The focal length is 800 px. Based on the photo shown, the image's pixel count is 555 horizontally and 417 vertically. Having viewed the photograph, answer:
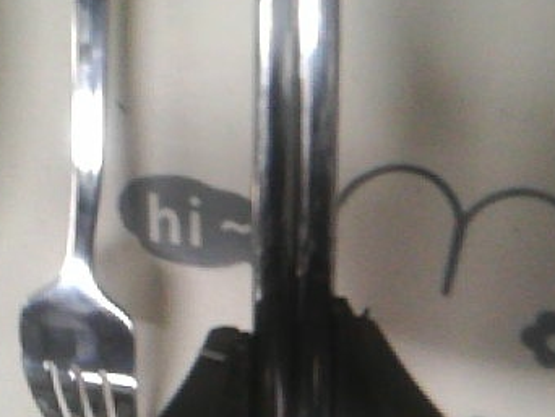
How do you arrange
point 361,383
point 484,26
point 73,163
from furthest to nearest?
point 73,163 → point 484,26 → point 361,383

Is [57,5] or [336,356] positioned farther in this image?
[57,5]

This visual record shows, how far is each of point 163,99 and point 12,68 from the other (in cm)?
3.1

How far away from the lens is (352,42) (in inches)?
5.59

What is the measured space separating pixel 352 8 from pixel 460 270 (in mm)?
52

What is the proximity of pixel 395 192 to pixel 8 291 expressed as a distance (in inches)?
3.34

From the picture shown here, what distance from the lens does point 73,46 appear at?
0.150 meters

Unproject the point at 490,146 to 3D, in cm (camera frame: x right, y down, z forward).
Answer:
(3.8, -1.1, 14.2)

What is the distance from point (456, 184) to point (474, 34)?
27 mm

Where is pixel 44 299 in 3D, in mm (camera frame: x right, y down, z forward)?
(-45, 17, 156)

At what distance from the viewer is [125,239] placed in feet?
0.533

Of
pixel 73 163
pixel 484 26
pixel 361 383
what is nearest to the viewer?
pixel 361 383

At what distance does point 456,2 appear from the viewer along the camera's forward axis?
5.36 inches

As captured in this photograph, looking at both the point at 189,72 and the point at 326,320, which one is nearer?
the point at 326,320

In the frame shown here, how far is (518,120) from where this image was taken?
0.459 ft

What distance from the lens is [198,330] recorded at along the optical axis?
0.543 feet

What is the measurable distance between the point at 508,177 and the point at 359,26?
0.125 ft

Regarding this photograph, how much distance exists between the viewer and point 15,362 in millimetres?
178

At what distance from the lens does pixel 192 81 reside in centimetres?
15.0

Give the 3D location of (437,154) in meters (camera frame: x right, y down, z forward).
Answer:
(0.029, -0.010, 0.145)

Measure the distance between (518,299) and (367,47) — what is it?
2.14 inches

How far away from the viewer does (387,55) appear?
0.464ft

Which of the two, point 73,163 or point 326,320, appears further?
point 73,163
